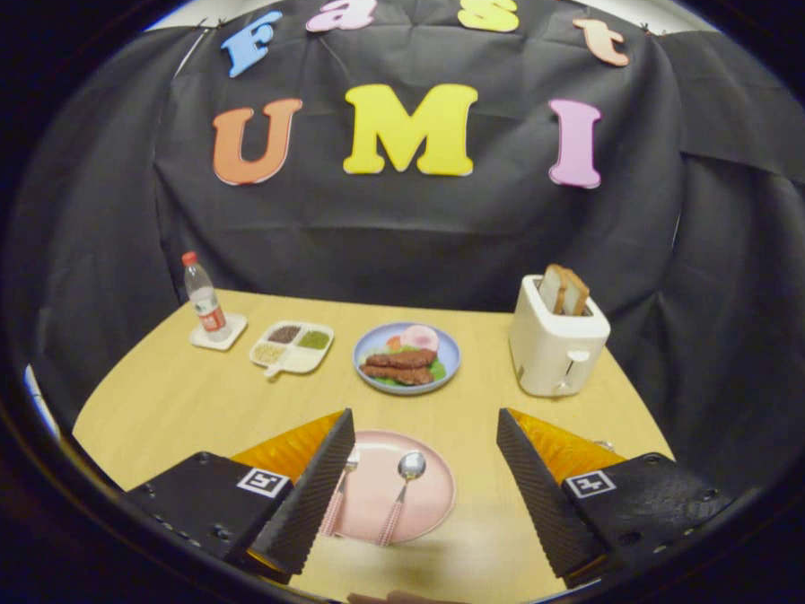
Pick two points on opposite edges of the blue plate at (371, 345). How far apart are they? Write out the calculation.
Physical size ≈ 20.8 cm
Edge pixels: (353, 358), (459, 358)
Size in pixels = 459 − 353 = 106 px
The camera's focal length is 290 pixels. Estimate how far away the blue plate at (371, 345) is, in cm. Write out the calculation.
Depth = focal length × physical size / size in pixels = 290 × 20.8 / 106 = 56.9 cm
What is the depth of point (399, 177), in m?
0.687
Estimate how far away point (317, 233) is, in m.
0.743
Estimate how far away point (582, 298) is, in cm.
46.4
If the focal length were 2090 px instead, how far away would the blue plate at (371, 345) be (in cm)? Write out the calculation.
Depth = focal length × physical size / size in pixels = 2090 × 20.8 / 106 = 410.1 cm
